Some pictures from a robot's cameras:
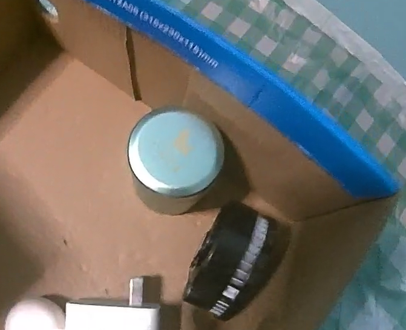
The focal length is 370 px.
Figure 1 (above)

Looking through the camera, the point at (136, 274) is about 21cm away.
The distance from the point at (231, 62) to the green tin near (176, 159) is 5cm.
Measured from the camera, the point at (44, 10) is 20cm away.
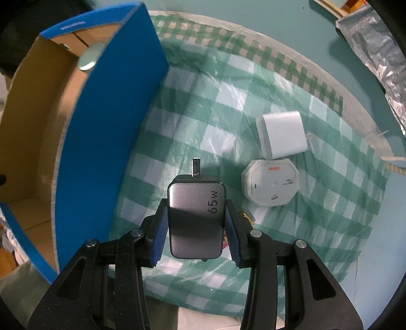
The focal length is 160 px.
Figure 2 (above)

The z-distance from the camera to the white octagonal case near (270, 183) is 15cm.
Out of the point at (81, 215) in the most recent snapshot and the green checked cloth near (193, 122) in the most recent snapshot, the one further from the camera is the green checked cloth near (193, 122) in the most recent snapshot.
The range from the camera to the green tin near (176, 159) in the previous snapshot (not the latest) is 16cm.
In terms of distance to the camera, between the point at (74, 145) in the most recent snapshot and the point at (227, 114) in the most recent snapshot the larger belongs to the point at (227, 114) in the most recent snapshot.
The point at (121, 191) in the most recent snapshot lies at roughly 18cm from the camera.
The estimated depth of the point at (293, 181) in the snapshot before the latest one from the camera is 18cm.
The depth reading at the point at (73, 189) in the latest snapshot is 9cm.
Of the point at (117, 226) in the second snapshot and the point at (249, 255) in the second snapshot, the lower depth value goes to the point at (249, 255) in the second snapshot.
